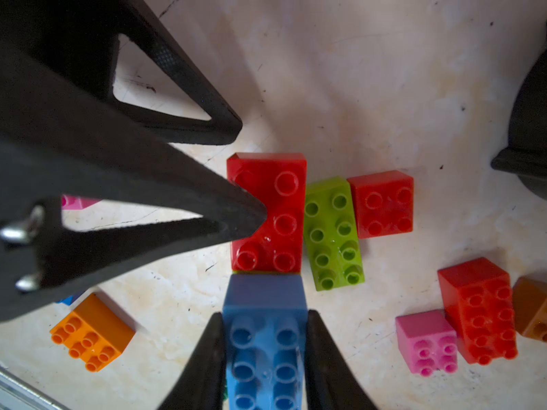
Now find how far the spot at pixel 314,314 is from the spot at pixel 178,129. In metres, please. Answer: It's about 0.098 metres.
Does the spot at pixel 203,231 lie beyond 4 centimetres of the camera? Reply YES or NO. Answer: YES
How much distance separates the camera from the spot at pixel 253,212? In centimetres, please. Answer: It's about 8.0 centimetres away.
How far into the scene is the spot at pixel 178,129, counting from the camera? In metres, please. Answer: 0.111 metres from the camera.
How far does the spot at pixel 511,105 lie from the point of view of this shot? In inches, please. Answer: That's 5.3 inches.
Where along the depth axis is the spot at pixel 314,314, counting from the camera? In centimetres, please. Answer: 8.3 centimetres, roughly.
